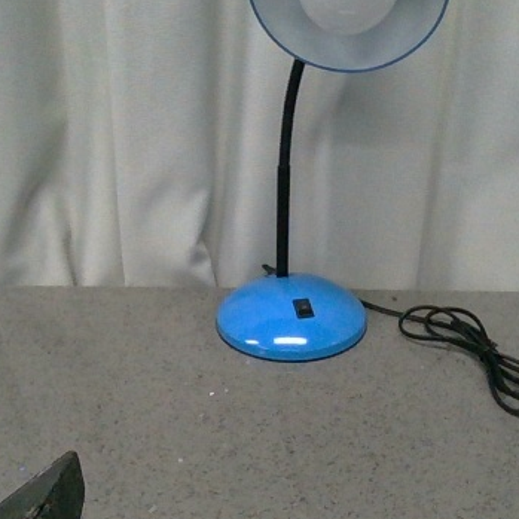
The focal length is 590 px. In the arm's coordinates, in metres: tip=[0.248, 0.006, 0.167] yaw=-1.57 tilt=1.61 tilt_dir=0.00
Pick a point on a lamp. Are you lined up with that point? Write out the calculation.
Lamp: pixel (341, 21)
Where the gripper would land if lowered vertically: below the picture
Gap right in the picture: about 0.038 m
Gap up in the picture: about 0.317 m
Picture right, in the arm's axes = (cos(yaw), sin(yaw)) = (cos(-1.57), sin(-1.57)) = (0.001, -1.000)
Picture up, in the arm's axes = (-sin(yaw), cos(yaw)) = (1.000, 0.001)
Move = gap right * picture right + gap up * picture up = 0.038 * (0.001, -1.000) + 0.317 * (1.000, 0.001) = (0.317, -0.038) m
Goal = tip + move = (0.248, 0.006) + (0.317, -0.038) = (0.565, -0.032) m
Distance to move = sqrt(0.317^2 + (-0.038)^2) = 0.319 m
Lined up (within 0.02 m)? 0.319 >= 0.02, so no
